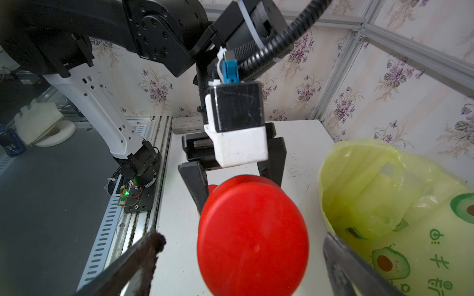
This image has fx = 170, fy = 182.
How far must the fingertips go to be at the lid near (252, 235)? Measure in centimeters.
Around 0.8 centimeters to the lid near (252, 235).
